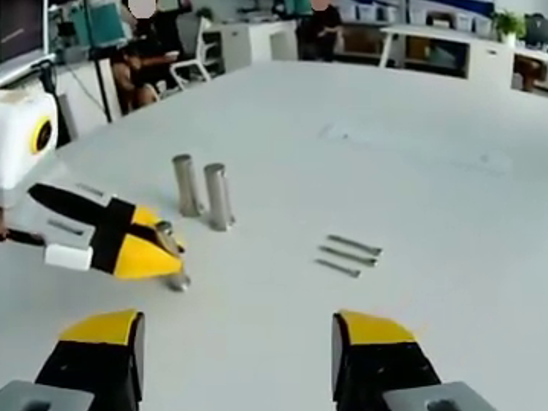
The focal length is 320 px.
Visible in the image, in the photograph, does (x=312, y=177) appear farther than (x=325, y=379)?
Yes

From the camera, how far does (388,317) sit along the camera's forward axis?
0.223 meters

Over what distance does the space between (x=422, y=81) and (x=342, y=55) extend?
14.639 feet

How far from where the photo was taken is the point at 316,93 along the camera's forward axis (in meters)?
0.697

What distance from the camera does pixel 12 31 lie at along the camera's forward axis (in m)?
0.544

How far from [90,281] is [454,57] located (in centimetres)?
503.5

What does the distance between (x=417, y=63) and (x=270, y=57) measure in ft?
7.548

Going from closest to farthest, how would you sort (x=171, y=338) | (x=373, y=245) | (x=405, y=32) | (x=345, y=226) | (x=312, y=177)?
(x=171, y=338)
(x=373, y=245)
(x=345, y=226)
(x=312, y=177)
(x=405, y=32)

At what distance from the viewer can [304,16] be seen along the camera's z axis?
3651 mm

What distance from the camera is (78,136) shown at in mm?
1875

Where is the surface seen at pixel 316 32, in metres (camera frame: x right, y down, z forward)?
(0.628, -2.209, 3.785)

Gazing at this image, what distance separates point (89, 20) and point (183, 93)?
1289 mm

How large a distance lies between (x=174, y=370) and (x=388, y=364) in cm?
16.6

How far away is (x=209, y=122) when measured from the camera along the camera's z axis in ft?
1.894

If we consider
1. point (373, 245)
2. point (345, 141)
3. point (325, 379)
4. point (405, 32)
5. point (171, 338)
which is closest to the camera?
point (325, 379)

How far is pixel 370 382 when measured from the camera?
0.069 m

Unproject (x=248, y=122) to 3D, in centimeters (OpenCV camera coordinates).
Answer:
(-4.4, -14.7, 56.4)

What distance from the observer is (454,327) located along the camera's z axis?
0.676 feet

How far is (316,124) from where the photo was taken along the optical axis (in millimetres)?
543

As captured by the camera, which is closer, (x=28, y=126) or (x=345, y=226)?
(x=28, y=126)

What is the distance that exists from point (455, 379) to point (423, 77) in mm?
891

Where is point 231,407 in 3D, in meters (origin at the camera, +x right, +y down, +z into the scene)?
(-0.021, 0.125, 0.172)
